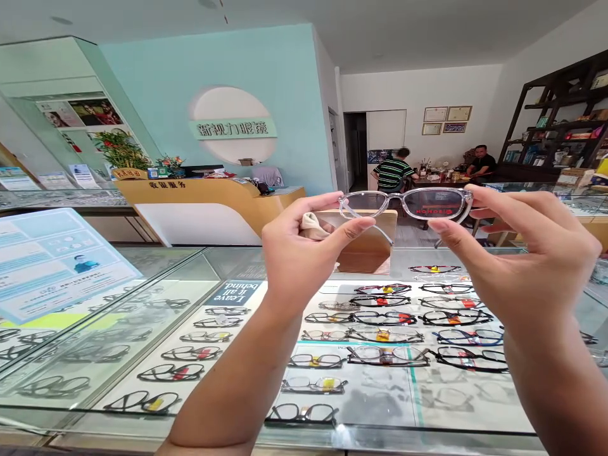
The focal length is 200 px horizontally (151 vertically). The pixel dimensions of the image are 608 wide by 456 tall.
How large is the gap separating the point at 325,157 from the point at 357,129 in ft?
10.72

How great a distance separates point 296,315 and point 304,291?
0.126 feet

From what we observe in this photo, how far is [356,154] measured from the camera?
5637 mm

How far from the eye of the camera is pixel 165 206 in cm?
238.8

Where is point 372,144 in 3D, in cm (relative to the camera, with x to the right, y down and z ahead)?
(129.7, -213.1, 363.5)

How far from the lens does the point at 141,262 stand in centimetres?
128.0

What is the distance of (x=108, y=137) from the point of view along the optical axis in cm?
202.1

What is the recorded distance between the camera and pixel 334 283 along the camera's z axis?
79.2 centimetres

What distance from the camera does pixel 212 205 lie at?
2.20 metres

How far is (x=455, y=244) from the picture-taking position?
0.13 metres

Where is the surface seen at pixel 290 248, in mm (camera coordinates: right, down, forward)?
(-9, 23, 186)

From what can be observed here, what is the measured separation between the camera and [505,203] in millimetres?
111

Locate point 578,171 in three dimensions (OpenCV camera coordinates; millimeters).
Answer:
(2055, -579, 1011)

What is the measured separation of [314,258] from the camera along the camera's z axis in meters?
0.18

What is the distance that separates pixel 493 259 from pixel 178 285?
114.8 centimetres
